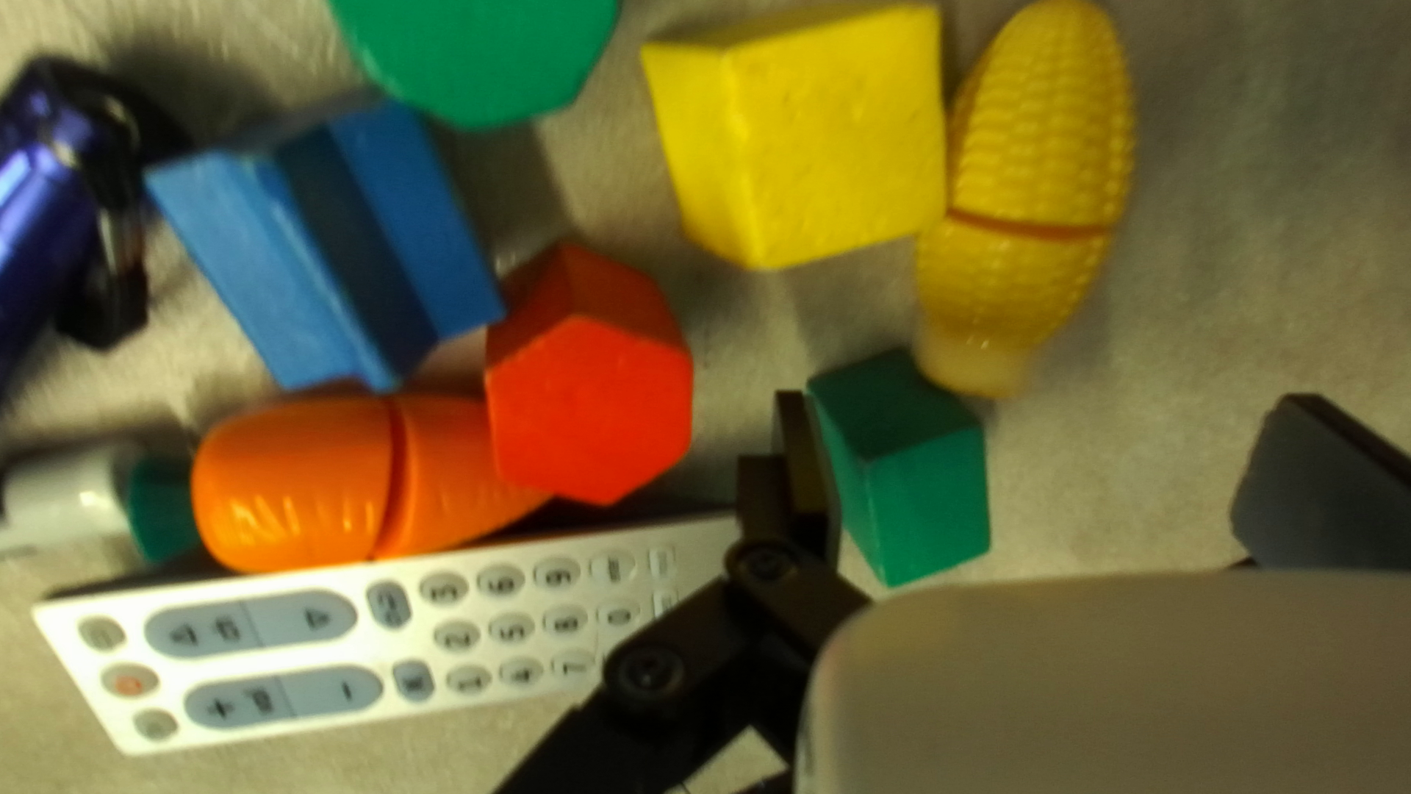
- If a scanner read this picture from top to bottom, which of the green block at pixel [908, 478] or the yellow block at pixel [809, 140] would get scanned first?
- the yellow block
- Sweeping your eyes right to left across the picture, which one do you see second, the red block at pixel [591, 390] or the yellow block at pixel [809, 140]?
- the red block
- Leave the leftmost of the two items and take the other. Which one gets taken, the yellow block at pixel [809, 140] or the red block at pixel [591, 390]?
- the yellow block
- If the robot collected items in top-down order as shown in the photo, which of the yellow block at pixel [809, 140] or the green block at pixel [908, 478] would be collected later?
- the green block
